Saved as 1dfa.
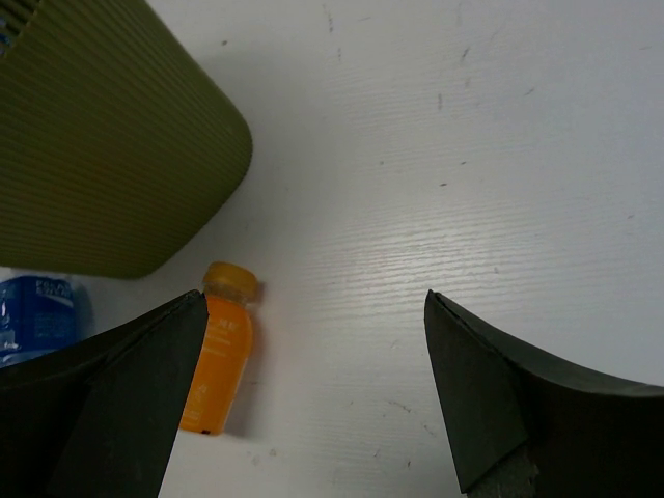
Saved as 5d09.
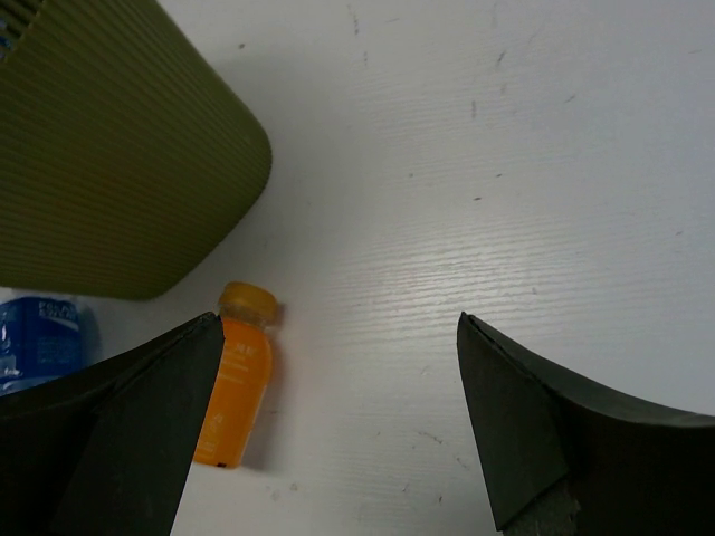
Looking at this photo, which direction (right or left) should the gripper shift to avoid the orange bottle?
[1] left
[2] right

2

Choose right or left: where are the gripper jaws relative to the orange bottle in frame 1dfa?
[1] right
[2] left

1

